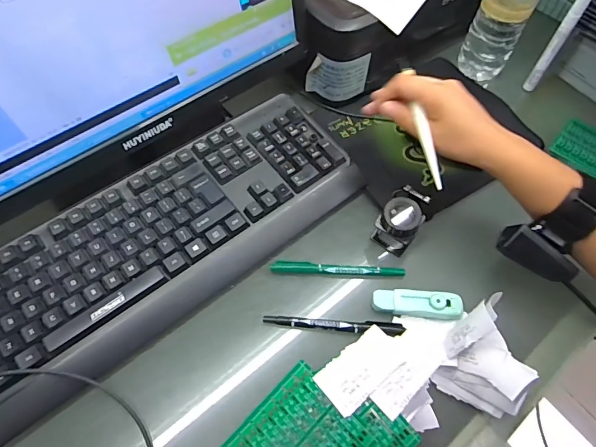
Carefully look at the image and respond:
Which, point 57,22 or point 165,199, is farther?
point 165,199

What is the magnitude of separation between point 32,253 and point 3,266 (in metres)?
0.026

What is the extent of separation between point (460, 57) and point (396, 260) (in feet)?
1.121

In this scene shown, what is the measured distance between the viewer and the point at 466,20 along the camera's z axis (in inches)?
21.53

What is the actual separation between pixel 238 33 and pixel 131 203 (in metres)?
0.209

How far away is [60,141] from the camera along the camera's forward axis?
37.2 cm

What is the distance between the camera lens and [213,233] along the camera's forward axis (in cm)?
41.2

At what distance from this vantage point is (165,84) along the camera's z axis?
1.334 ft

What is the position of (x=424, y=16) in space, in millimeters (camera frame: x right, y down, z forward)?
(180, -295, 573)

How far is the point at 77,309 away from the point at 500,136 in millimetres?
420

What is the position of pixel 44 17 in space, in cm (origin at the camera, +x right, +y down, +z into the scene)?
(-19.4, -15.8, 31.4)

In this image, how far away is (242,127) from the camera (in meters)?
0.473

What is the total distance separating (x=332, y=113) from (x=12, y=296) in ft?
1.335

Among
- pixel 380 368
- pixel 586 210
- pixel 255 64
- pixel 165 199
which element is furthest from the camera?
pixel 255 64

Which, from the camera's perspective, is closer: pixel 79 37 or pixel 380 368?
pixel 380 368

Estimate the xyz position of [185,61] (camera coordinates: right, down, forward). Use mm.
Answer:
(-112, -162, 405)

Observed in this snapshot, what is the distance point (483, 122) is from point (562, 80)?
1.004ft

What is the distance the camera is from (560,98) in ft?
1.906

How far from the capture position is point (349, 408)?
262 millimetres

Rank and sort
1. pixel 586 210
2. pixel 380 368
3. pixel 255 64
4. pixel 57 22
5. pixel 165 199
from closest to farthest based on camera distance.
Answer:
1. pixel 380 368
2. pixel 57 22
3. pixel 586 210
4. pixel 165 199
5. pixel 255 64

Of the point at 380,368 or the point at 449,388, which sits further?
the point at 449,388

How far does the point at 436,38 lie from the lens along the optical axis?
582 millimetres

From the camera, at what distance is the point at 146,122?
0.416 meters
